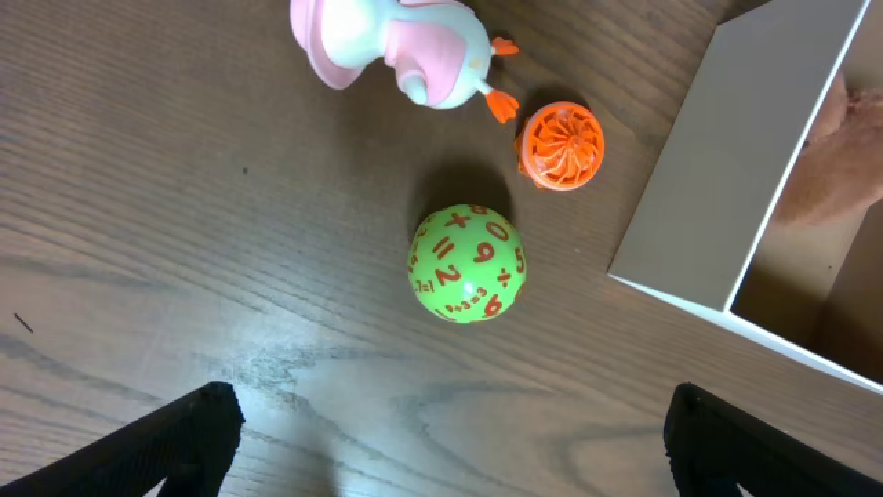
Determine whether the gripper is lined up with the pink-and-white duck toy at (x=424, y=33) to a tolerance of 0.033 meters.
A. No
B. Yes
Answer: A.
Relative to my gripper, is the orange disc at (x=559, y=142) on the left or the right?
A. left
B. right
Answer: B.
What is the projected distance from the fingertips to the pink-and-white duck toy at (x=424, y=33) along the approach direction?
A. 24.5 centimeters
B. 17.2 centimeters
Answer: B.
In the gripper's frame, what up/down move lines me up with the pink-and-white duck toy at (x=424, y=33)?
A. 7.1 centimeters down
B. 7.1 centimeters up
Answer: B.
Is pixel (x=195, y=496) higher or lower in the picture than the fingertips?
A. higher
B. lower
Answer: B.
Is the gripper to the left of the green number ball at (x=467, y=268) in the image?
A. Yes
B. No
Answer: A.
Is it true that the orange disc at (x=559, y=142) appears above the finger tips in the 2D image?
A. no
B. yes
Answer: B.
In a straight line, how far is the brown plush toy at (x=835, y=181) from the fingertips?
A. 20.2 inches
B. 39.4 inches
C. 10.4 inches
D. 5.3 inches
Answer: C.
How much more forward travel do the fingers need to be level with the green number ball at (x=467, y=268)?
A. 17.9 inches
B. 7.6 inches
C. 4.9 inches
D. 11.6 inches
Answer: C.
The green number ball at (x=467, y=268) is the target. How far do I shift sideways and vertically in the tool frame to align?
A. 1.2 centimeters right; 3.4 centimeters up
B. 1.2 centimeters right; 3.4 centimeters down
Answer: B.
